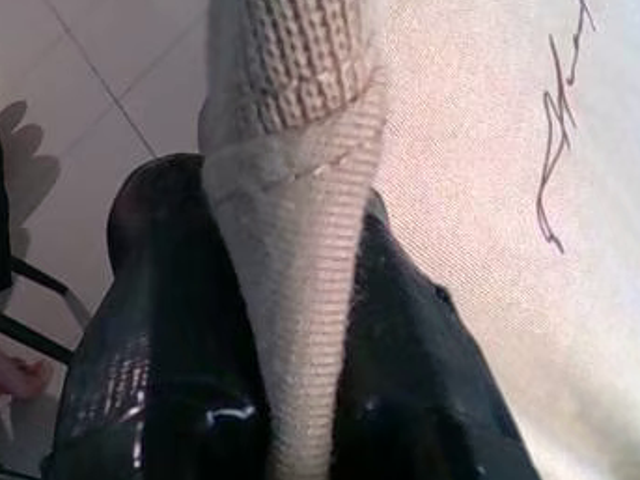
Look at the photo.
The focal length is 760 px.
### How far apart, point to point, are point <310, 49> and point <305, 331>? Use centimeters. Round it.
Roughly 2 cm.

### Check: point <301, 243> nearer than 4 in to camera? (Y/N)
Y

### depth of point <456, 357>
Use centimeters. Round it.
Close to 6 cm.

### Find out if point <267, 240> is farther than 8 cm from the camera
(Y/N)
N

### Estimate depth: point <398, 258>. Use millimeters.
The depth is 70 mm.

